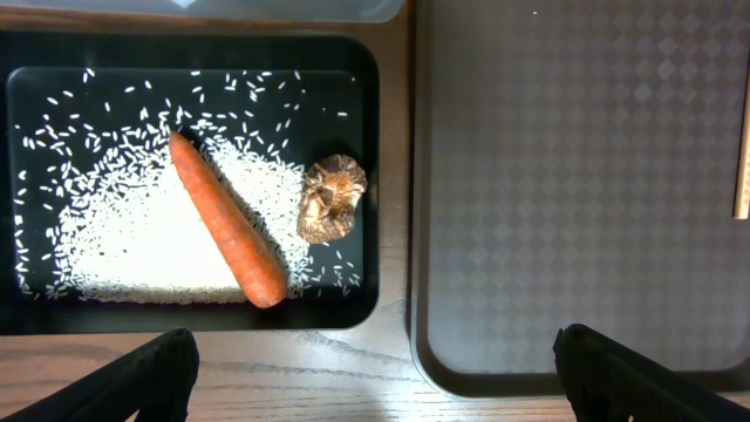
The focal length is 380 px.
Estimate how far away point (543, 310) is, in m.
0.293
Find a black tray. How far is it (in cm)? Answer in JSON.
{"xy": [45, 56], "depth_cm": 25.5}
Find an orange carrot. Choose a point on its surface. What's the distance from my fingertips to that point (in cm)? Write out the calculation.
Where the fingertips would meet: at (374, 346), depth ≈ 9.5 cm
Orange carrot: at (253, 265), depth ≈ 25.3 cm
Ahead = object depth - fingertip depth = 25.3 - 9.5 = 15.8 cm
Right of the fingertips ≈ -8.2 cm
Down from the fingertips ≈ 0.2 cm
Total distance = sqrt(ahead^2 + right^2 + down^2) = sqrt(15.8^2 + (-8.2)^2 + 0.2^2) = 17.8 cm
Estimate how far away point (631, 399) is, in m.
0.069
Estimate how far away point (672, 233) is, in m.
0.294
